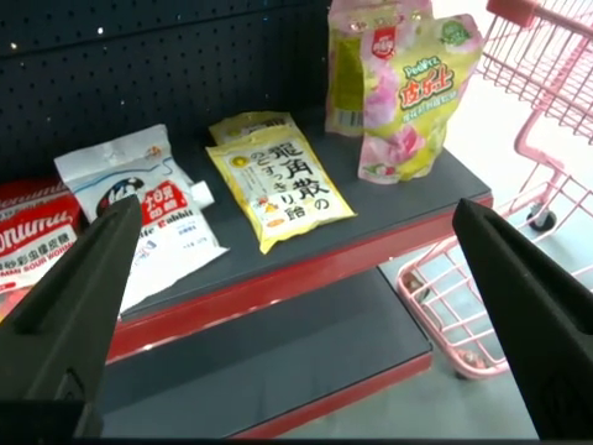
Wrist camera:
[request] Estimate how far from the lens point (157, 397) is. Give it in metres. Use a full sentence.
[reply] The range from the camera to point (157, 397) is 0.735 metres.
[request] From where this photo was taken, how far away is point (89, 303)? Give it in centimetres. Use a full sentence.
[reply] From the viewpoint of this photo, point (89, 303) is 8.6 centimetres away.
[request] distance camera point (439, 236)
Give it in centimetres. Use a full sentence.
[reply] The depth of point (439, 236) is 57.4 centimetres.
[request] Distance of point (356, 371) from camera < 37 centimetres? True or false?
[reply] False.
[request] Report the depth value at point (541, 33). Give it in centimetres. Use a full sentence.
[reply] From the viewpoint of this photo, point (541, 33) is 52.2 centimetres away.
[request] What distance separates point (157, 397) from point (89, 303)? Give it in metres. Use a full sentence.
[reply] The direct distance between point (157, 397) and point (89, 303) works out to 0.750 metres.
